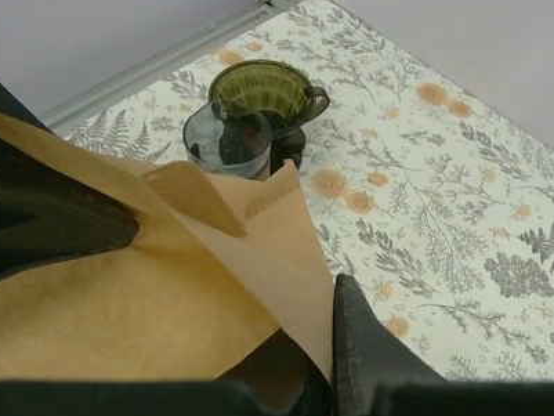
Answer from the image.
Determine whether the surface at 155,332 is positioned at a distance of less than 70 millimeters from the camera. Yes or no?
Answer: no
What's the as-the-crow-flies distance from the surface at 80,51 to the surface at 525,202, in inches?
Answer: ~21.6 inches
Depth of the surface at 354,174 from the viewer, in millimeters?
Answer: ~596 millimeters
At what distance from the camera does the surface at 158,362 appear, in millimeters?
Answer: ~154 millimeters
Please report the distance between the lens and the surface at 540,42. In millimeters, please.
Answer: ~565 millimeters
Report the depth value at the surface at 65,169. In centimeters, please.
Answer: ~13.0 centimeters
